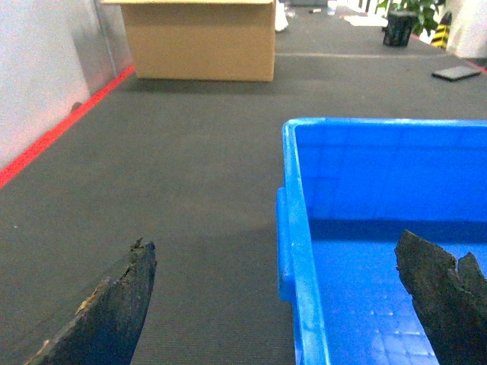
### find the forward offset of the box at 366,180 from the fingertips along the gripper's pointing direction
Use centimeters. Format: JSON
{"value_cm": 28.3}

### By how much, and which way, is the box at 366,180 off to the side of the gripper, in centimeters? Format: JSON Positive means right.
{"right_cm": 14.6}

